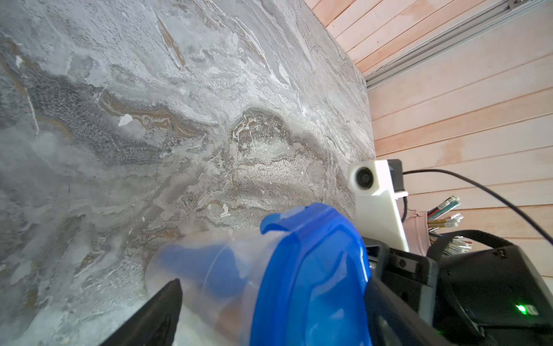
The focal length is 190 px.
From the end effector fingertips to the container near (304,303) it is 1.8 centimetres.
